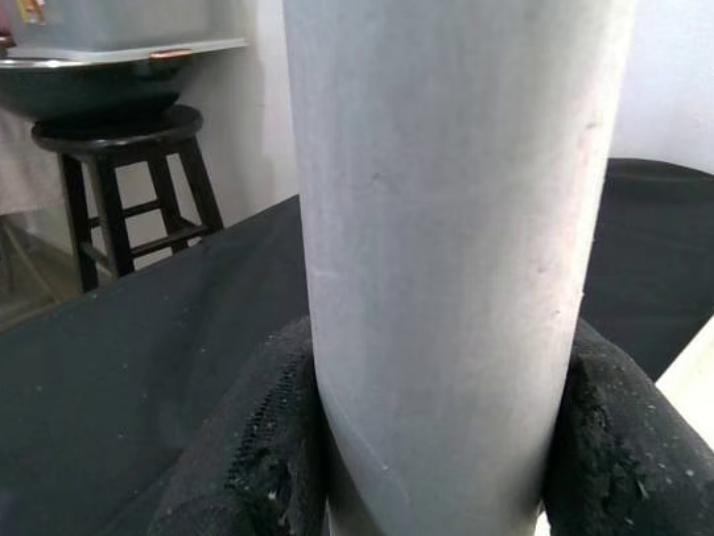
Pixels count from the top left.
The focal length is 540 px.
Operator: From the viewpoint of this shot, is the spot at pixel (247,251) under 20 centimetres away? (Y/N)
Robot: N
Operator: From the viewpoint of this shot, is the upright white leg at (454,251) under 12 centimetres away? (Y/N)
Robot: Y
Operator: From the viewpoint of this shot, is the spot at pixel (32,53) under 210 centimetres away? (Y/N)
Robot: Y
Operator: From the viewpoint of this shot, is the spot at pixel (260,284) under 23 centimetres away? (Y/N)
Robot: N
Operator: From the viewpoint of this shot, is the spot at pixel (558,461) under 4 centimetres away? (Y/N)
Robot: N
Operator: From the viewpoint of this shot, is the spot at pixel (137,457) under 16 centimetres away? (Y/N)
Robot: N
